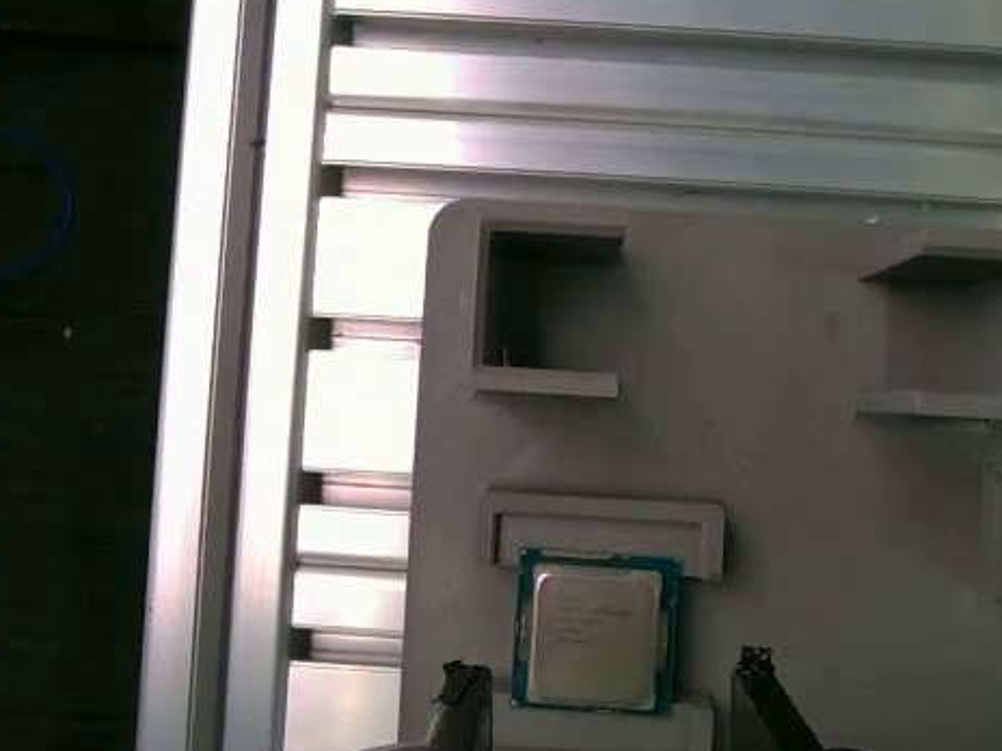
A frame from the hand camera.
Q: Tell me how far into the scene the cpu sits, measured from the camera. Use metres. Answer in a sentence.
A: It's roughly 0.197 m from the lens.
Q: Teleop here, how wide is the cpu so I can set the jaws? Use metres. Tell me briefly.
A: Best guess: 0.038 m.
